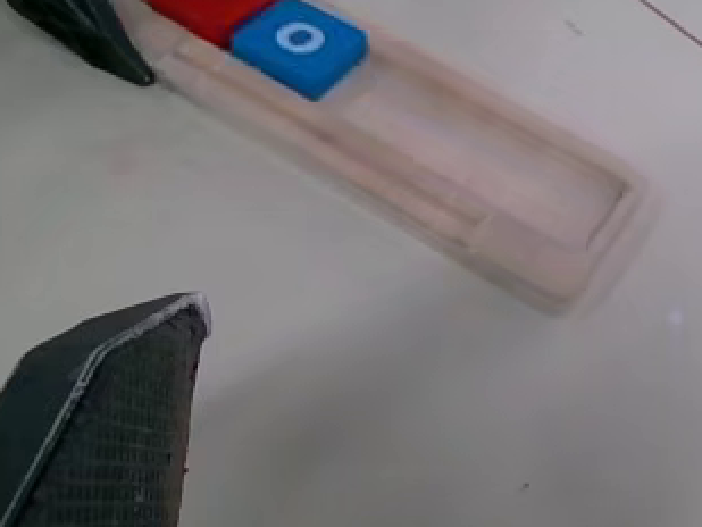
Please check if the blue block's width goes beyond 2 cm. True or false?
true
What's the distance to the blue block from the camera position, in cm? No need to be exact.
26 cm
